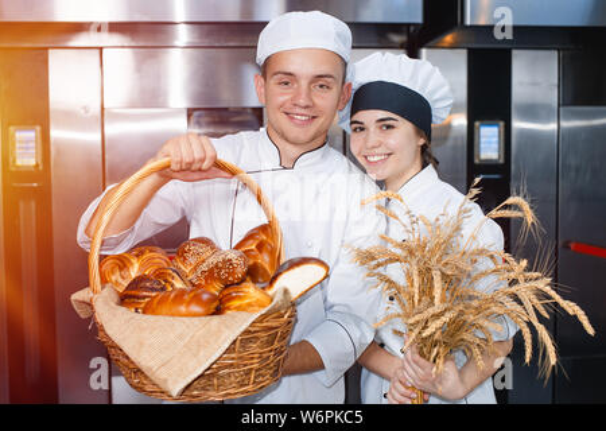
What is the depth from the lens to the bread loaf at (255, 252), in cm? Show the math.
Opposite edges: (249, 231), (272, 276)
Actual span across the view ≈ 8.0 cm
Span in pixels = √((272 - 249)² + (276 - 231)²) = 51 px
Focal length ≈ 550 px
Depth = focal length × actual span / span in pixels = 550 × 8.0 / 51 = 86.3 cm
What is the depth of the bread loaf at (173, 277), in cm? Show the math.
Opposite edges: (150, 273), (191, 287)
Actual span across the view ≈ 6.1 cm
Span in pixels = √((191 - 150)² + (287 - 273)²) = 43 px
Depth = focal length × actual span / span in pixels = 550 × 6.1 / 43 = 78.0 cm
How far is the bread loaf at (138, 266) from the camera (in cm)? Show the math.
Opposite edges: (101, 284), (164, 250)
Actual span across the view ≈ 11.1 cm
Span in pixels = √((164 - 101)² + (284 - 250)²) = 72 px
Depth = focal length × actual span / span in pixels = 550 × 11.1 / 72 = 84.8 cm
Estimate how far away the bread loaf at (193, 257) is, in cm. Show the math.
Opposite edges: (176, 268), (209, 238)
Actual span across the view ≈ 7.0 cm
Span in pixels = √((209 - 176)² + (268 - 238)²) = 45 px
Depth = focal length × actual span / span in pixels = 550 × 7.0 / 45 = 85.6 cm
